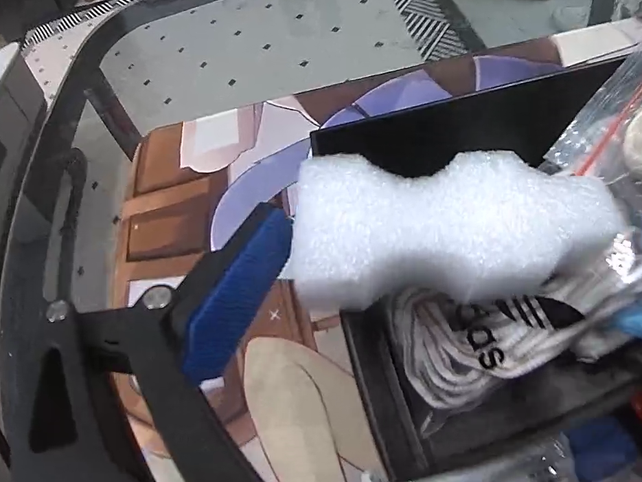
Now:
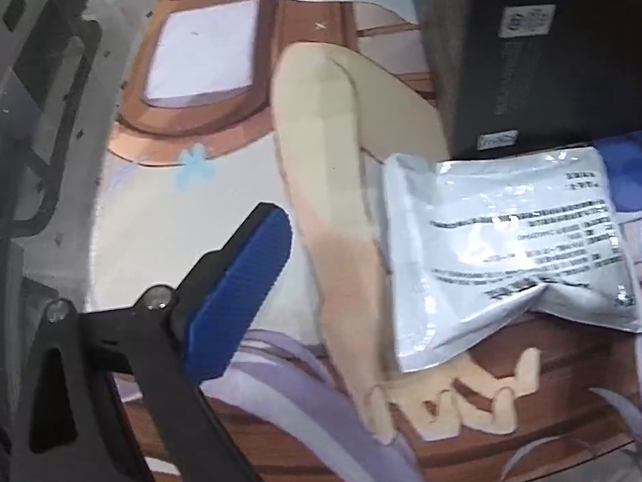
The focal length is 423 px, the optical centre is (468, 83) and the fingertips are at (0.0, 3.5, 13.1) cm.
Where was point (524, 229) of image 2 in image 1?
out of view
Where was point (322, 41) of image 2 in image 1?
[280, 336]
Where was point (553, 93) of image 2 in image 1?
[510, 424]
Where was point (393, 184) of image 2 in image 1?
out of view
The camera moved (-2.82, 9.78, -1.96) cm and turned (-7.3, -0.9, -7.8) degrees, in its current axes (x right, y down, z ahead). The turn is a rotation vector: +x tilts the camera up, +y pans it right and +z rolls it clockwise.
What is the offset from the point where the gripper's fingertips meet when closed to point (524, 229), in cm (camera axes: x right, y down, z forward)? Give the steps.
Match in image 1: out of view, so can't triangulate
Estimated depth ≈ 12.6 cm
Right of the camera ≈ 1.7 cm
Down from the camera ≈ 4.6 cm
Offset = (right, down, depth) - fingertips = (1.7, 4.6, 12.6) - (0.0, 3.5, 13.1) = (1.7, 1.1, -0.5) cm
Is that point where the fingertips would close? yes
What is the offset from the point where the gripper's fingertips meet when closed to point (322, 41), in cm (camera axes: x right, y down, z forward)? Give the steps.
Match in image 1: (280, 336)
Lens distortion: too large to triangulate
Estimated depth ≈ 18.0 cm
Right of the camera ≈ -6.5 cm
Down from the camera ≈ -1.8 cm
Offset = (right, down, depth) - fingertips = (-6.5, -1.8, 18.0) - (0.0, 3.5, 13.1) = (-6.5, -5.3, 4.9) cm
Is that point where the fingertips would close? no
